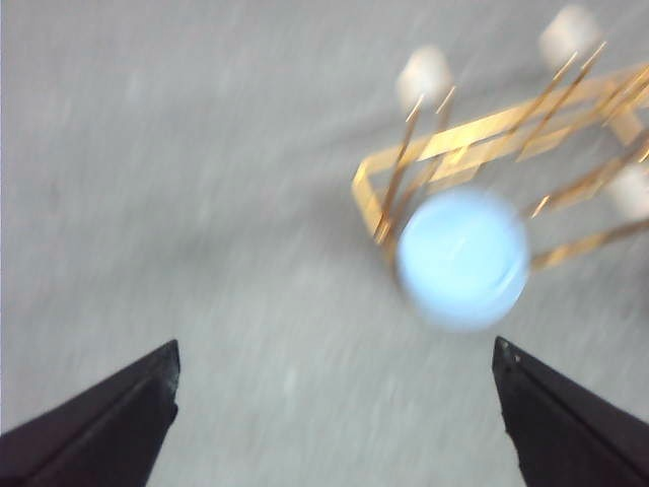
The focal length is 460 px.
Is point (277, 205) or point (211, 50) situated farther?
point (211, 50)

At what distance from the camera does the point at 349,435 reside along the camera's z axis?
352 millimetres

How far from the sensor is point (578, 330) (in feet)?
1.185

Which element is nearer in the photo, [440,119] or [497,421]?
[497,421]

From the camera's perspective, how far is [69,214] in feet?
1.280

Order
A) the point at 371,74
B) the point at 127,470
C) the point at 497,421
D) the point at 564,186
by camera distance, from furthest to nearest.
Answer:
1. the point at 371,74
2. the point at 564,186
3. the point at 497,421
4. the point at 127,470

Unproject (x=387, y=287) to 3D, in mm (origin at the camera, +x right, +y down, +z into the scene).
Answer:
(41, 36, 372)

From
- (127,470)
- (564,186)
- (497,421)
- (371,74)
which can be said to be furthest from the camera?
(371,74)

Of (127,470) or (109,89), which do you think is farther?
(109,89)

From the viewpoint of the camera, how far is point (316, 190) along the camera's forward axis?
0.388 meters

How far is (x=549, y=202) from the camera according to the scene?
0.380 metres

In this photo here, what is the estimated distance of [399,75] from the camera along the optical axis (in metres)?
0.406

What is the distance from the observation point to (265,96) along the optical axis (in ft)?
1.331

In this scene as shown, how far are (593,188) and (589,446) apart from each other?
34.9 cm

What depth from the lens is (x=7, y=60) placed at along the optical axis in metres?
0.420

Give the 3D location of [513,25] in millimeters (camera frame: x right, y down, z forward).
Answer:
(157, -194, 413)

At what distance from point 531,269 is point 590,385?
96mm

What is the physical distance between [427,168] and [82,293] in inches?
11.88

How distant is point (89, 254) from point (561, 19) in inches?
17.97

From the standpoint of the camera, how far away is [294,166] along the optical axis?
0.393m

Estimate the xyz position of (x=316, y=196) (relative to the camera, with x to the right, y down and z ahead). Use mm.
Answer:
(-18, -39, 387)

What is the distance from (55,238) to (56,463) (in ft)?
1.199

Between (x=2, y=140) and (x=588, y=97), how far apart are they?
0.510 m
